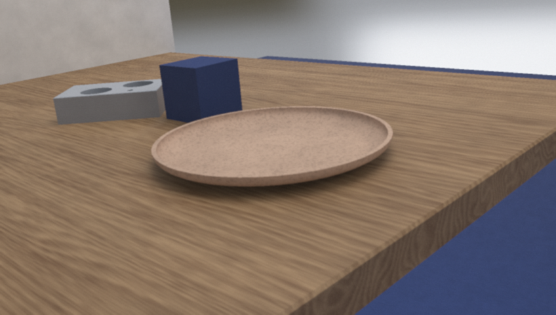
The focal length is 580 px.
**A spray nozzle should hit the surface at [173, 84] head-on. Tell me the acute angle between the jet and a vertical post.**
approx. 90 deg

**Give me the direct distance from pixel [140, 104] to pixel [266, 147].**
approx. 20.7 cm

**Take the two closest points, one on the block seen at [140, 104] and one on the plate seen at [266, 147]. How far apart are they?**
approx. 10.3 cm

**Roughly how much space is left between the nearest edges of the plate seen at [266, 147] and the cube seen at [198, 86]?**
approx. 3.3 cm

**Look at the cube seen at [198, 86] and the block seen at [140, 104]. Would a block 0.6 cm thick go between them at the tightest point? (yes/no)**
yes

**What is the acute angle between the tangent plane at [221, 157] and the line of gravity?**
approx. 90 deg

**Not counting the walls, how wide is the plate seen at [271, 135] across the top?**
approx. 18.8 cm

